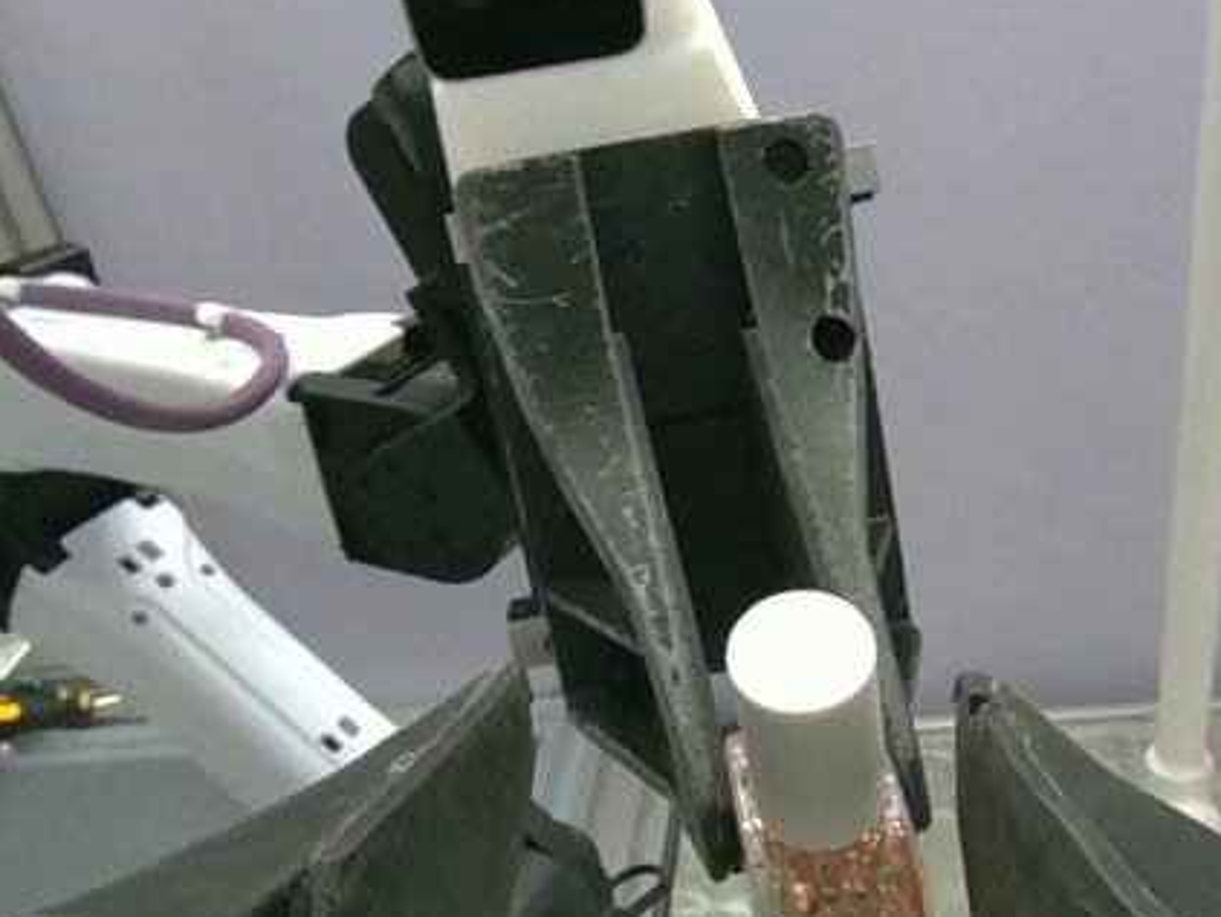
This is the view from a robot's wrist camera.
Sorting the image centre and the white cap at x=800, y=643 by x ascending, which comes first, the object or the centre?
The centre.
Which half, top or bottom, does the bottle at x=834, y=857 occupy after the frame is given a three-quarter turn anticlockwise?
Bottom.
